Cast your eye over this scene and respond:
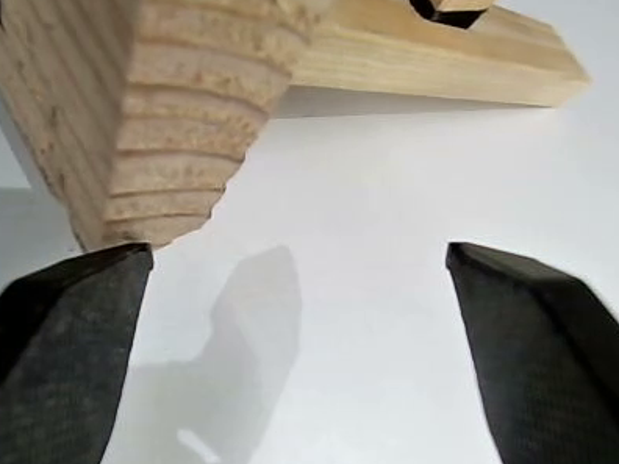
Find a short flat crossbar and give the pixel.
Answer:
(452, 58)

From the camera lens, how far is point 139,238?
112 millimetres

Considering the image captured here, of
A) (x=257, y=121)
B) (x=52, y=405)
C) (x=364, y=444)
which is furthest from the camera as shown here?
(x=364, y=444)

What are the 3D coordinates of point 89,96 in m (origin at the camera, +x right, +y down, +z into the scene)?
(-0.036, -0.022, 0.079)

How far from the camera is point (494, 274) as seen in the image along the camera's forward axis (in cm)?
8.0

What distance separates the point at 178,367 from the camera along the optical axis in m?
0.117

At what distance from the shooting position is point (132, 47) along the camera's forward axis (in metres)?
0.065

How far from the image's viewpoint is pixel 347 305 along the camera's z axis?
0.454ft

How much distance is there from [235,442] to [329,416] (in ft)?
0.081

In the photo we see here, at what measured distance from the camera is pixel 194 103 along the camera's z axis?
3.03 inches

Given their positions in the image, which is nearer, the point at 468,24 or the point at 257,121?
the point at 257,121

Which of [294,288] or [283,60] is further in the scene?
[294,288]

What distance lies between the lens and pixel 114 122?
0.076 meters

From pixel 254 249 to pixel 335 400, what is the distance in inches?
1.86

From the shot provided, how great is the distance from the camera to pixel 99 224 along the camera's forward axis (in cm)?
10.2

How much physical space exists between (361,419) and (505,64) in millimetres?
135

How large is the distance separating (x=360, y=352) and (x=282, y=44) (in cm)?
8.9

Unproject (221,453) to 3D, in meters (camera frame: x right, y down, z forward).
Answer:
(-0.021, 0.052, 0.112)
